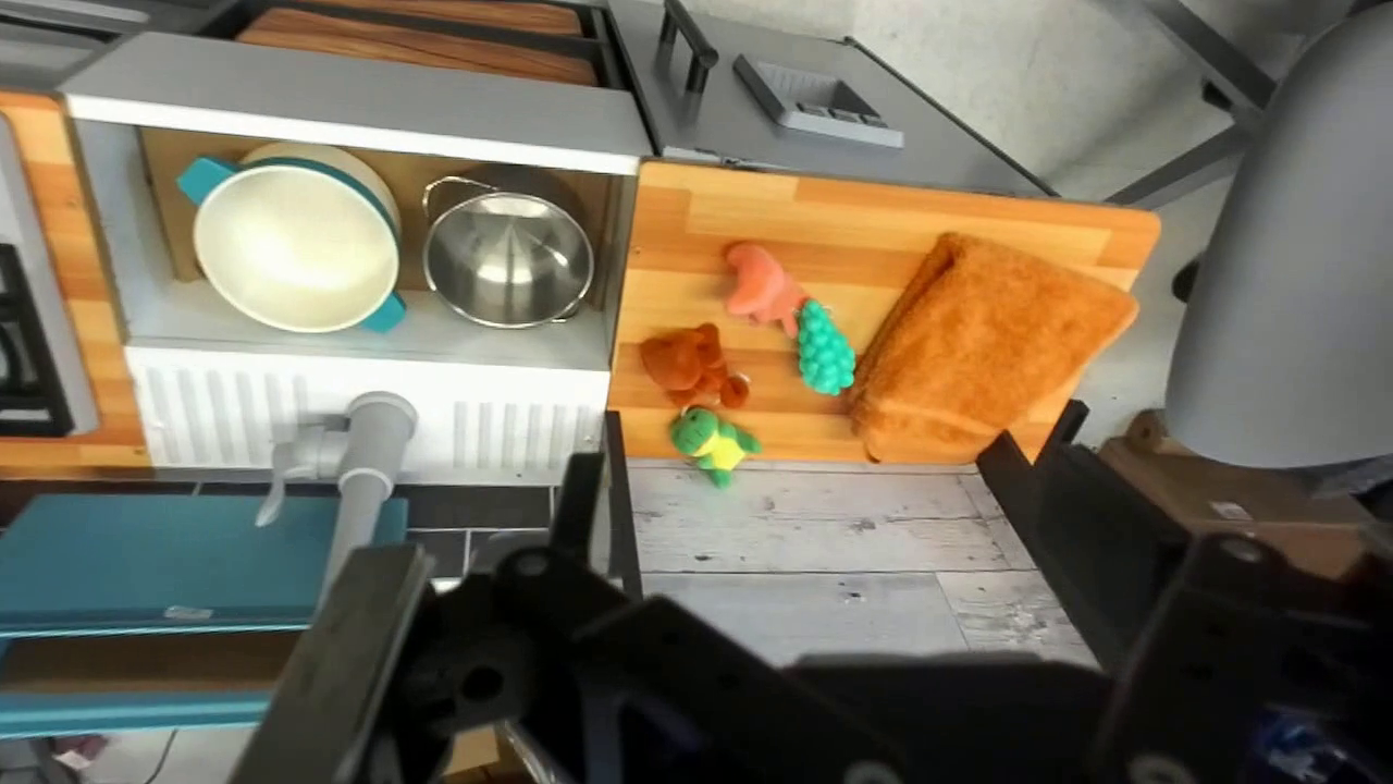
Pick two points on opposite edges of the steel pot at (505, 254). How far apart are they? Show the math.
Physical span ≈ 11.8 cm
Edges: (423, 246), (591, 246)
Apparent span = 591 - 423 = 168 px
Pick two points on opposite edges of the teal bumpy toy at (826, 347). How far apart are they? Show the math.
Physical span ≈ 6.1 cm
Edges: (826, 310), (826, 394)
Apparent span = 394 - 310 = 84 px
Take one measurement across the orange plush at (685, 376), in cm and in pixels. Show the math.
Physical span ≈ 4.7 cm
Edges: (664, 389), (722, 357)
Apparent span = √((722 - 664)² + (389 - 357)²) = 66 px
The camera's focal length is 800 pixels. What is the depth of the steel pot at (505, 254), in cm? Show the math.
Distance from the camera = focal length × physical span / apparent span = 800 × 11.8 / 168 = 56.2 cm
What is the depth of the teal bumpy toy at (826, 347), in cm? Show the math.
Distance from the camera = focal length × physical span / apparent span = 800 × 6.1 / 84 = 58.1 cm
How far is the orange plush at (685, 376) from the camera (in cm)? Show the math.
Distance from the camera = focal length × physical span / apparent span = 800 × 4.7 / 66 = 57.0 cm
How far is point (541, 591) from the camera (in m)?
0.107
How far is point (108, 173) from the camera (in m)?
0.489
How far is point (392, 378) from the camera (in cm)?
57.3
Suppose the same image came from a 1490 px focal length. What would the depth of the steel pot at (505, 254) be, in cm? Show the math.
Distance from the camera = focal length × physical span / apparent span = 1490 × 11.8 / 168 = 104.7 cm
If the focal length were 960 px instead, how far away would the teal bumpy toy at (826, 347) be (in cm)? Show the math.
Distance from the camera = focal length × physical span / apparent span = 960 × 6.1 / 84 = 69.7 cm
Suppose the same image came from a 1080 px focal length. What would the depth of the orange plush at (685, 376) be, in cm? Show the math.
Distance from the camera = focal length × physical span / apparent span = 1080 × 4.7 / 66 = 76.9 cm
